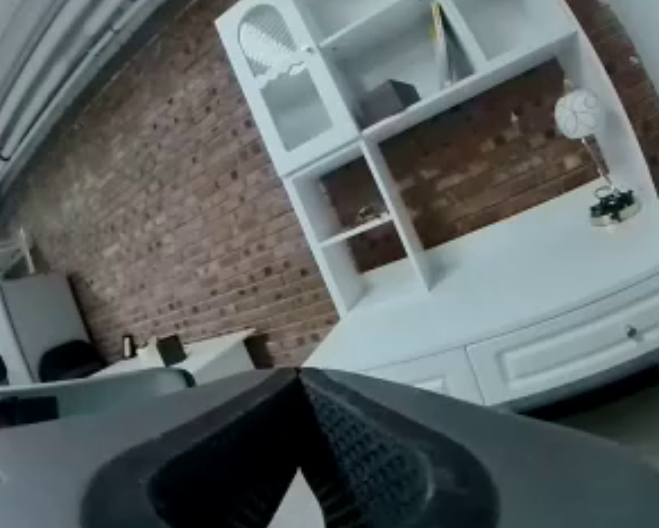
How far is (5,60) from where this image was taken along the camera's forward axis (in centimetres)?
146.4

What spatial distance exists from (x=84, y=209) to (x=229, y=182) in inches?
50.65

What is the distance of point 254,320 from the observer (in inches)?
65.57

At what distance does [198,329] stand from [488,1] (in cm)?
200.8

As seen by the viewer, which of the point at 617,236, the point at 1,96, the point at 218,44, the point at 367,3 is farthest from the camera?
the point at 1,96

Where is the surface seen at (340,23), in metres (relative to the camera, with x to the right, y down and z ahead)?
(0.057, -0.899, 1.096)

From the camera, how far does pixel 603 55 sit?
0.876m

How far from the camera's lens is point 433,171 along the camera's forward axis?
120.8 cm

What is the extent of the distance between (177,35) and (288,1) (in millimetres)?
914

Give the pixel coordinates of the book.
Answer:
(435, 35)

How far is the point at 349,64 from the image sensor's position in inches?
44.40

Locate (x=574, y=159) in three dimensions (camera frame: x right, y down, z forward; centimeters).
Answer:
(85.9, -32.5, 103.1)

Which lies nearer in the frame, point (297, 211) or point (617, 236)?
point (617, 236)

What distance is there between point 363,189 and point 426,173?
0.249m

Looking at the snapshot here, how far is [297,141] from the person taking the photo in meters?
1.032

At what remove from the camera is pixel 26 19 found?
1273 mm

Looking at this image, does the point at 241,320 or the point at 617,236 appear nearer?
the point at 617,236

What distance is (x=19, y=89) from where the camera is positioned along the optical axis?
141.5cm

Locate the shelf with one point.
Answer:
[367, 62]
